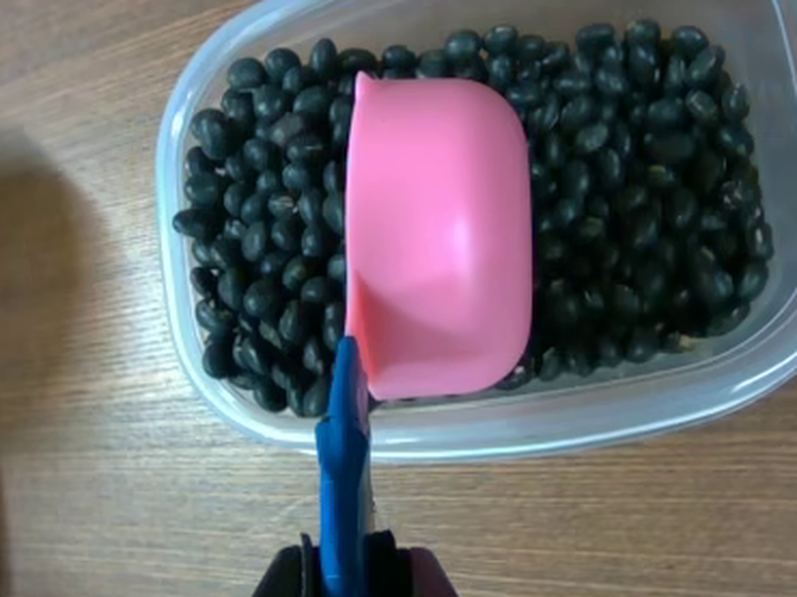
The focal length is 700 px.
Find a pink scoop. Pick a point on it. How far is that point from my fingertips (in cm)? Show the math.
Where the fingertips would meet: pixel (359, 582), depth ~ 9.5 cm
Pink scoop: pixel (438, 190), depth ~ 12.8 cm
Ahead = object depth - fingertip depth = 12.8 - 9.5 = 3.3 cm
Right of the fingertips ~ 1.4 cm
Down from the fingertips ~ -6.0 cm
Distance = sqrt(ahead**2 + right**2 + down**2) = sqrt(3.3**2 + 1.4**2 + (-6.0)**2) = 7.0 cm
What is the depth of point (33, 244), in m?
0.309
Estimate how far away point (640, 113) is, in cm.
18.1
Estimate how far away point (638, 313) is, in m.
0.173
